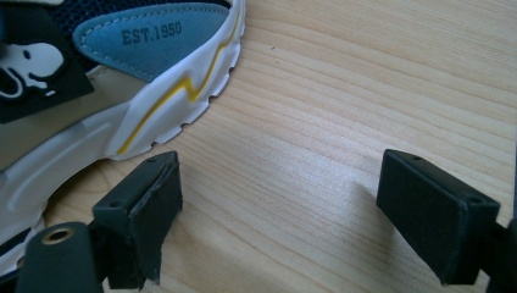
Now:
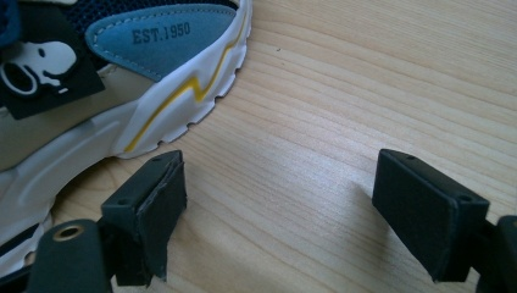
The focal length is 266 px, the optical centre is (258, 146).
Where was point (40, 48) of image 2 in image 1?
[25, 50]
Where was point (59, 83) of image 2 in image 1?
[46, 86]
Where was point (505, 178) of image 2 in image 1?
[501, 175]
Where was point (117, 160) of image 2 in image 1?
[110, 162]
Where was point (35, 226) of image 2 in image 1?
[27, 231]
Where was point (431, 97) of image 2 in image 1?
[426, 93]
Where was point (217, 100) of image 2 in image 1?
[211, 100]
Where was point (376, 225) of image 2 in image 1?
[372, 224]
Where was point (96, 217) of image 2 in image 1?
[88, 220]
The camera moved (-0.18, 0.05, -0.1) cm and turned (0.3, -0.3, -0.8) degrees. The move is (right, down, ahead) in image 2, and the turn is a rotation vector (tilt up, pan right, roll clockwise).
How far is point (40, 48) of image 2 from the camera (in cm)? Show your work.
In image 1: (25, 50)
Lens distortion: small
With the camera's turn undone = (25, 50) rotated by (-0.3, 0.3, 0.8) degrees = (29, 49)
Disparity in x = 29 − 40 = -11 px
Pixels from centre = 29 − 258 = -229 px
Depth = (focal length × move right − pixels from centre × move ahead) ÷ disparity = (266 × (-0.18) − (-229) × (-0.1)) ÷ (-11) = (-47.88 − 22.9) ÷ (-11) = -70.78 ÷ (-11) = 6.4 cm
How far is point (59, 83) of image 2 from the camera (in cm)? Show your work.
In image 1: (46, 86)
Lens distortion: small
With the camera's turn undone = (46, 86) rotated by (-0.3, 0.3, 0.8) degrees = (49, 85)
Disparity in x = 49 − 59 = -10 px
Pixels from centre = 49 − 258 = -209 px
Depth = (focal length × move right − pixels from centre × move ahead) ÷ disparity = (266 × (-0.18) − (-209) × (-0.1)) ÷ (-10) = (-47.88 − 20.9) ÷ (-10) = -68.78 ÷ (-10) = 6.9 cm
